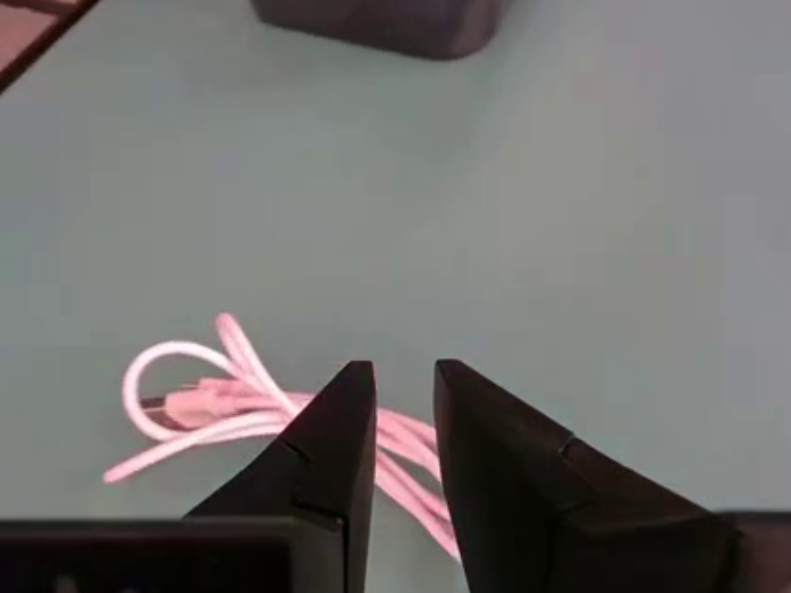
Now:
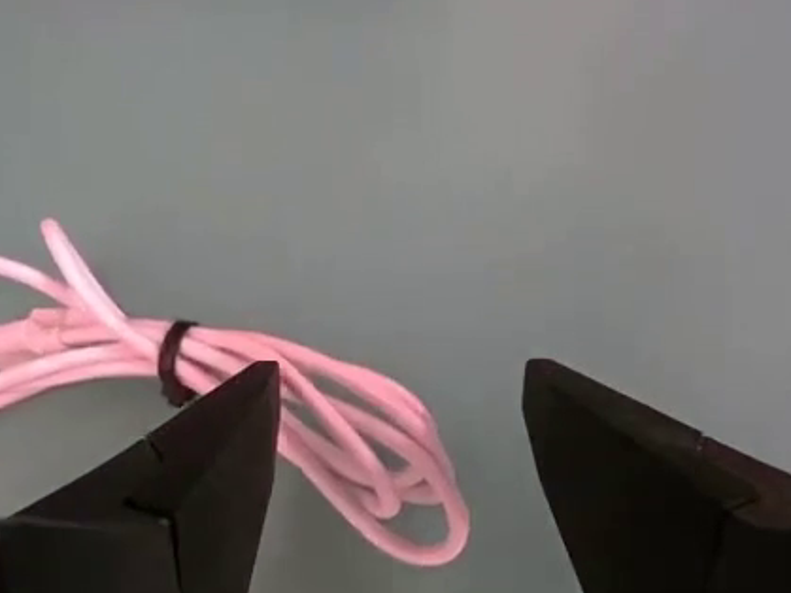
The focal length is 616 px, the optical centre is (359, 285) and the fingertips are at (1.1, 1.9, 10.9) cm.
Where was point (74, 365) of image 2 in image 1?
[245, 425]
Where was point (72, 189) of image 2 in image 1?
[233, 287]
